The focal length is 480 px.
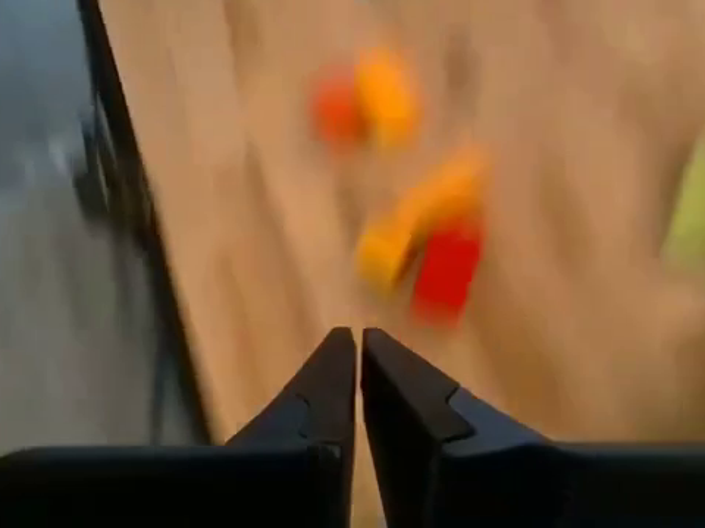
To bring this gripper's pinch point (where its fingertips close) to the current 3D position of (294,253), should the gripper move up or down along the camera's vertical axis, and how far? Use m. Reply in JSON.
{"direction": "up", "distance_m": 0.026}

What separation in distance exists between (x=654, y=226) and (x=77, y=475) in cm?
31.2

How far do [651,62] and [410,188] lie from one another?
0.15 meters

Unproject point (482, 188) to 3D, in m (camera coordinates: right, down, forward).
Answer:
(0.080, -0.047, 0.303)

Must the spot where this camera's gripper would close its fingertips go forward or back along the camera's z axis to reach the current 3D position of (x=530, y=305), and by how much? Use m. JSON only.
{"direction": "forward", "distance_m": 0.181}

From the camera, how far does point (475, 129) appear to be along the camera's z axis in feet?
1.01

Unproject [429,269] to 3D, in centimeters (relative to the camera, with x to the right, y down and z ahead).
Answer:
(4.3, 0.3, 27.8)

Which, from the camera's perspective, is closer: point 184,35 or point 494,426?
point 494,426

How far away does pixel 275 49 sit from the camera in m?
0.35

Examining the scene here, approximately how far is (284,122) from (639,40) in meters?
0.22

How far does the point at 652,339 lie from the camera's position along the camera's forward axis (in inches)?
10.81

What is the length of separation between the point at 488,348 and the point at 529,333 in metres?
0.03

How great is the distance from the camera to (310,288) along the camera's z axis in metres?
0.32

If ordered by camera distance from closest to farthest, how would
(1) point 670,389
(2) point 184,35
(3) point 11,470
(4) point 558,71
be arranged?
(3) point 11,470
(1) point 670,389
(4) point 558,71
(2) point 184,35

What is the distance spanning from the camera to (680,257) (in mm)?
275

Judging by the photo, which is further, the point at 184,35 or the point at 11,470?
the point at 184,35

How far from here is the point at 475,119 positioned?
1.011 ft

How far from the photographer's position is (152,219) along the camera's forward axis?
36.0 centimetres

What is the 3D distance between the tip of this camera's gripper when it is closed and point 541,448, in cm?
7.4

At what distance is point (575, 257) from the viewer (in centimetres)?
28.8

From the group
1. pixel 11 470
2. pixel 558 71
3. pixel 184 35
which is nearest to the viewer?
pixel 11 470

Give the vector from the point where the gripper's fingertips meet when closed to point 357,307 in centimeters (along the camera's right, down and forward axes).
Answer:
(0.1, 1.0, 20.4)

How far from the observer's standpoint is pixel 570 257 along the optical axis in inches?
11.34

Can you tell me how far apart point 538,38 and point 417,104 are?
0.267 feet

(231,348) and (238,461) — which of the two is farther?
(231,348)

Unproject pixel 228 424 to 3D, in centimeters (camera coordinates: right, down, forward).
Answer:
(-8.7, 11.2, 32.6)

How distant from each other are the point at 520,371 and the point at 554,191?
0.357ft
